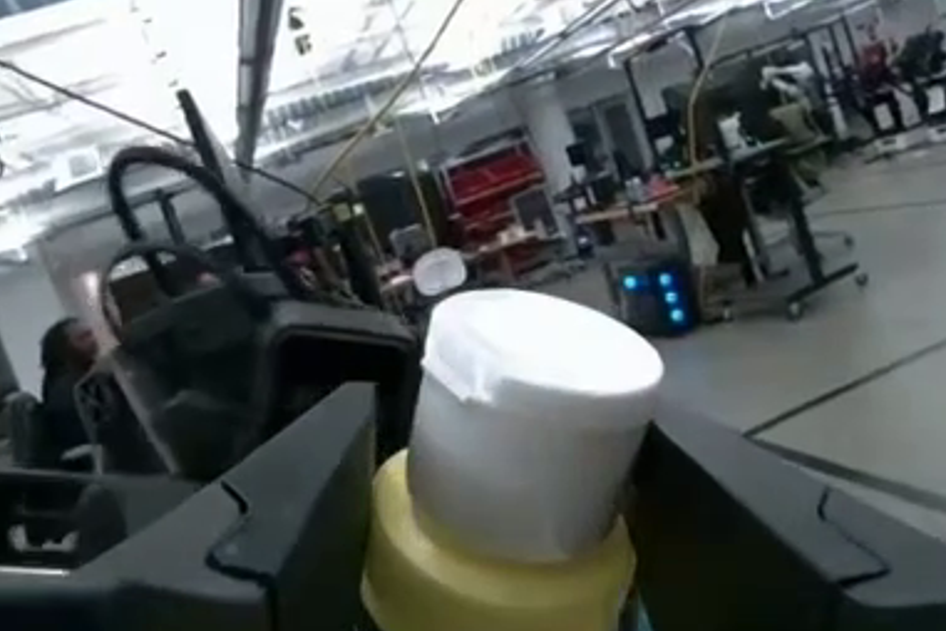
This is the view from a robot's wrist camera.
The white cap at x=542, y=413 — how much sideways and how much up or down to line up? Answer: 0.002 meters right / 0.013 meters up
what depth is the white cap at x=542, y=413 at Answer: 0.084 meters
